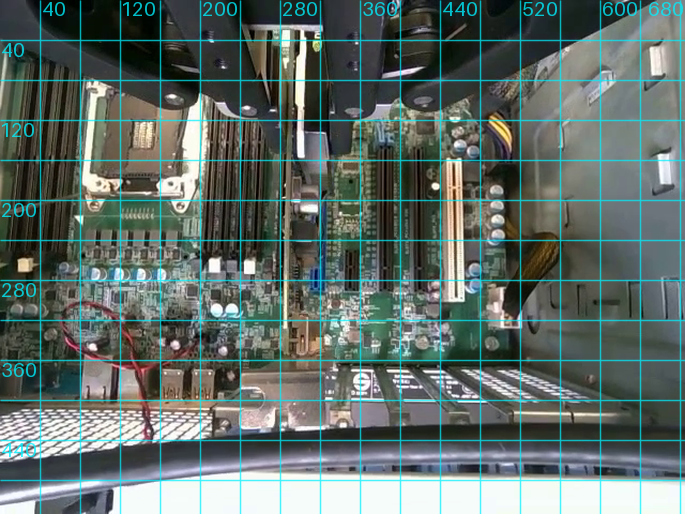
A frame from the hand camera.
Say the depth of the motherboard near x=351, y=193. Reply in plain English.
From where the picture was taken, the motherboard near x=351, y=193 is about 26.7 cm away.

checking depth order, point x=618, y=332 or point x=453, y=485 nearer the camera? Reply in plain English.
In the comparison between point x=618, y=332 and point x=453, y=485, the closer to the camera is point x=453, y=485.

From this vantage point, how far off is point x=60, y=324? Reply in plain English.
From the look of it, point x=60, y=324 is 26.0 cm from the camera.

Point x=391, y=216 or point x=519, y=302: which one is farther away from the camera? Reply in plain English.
In this photo, of point x=391, y=216 and point x=519, y=302, the more distant one is point x=391, y=216.

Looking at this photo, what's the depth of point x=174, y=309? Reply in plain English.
The depth of point x=174, y=309 is 26.0 cm.

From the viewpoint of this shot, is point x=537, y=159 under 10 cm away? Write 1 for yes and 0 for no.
0

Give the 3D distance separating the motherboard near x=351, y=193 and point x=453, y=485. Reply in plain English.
The direct distance between the motherboard near x=351, y=193 and point x=453, y=485 works out to 19.2 cm.

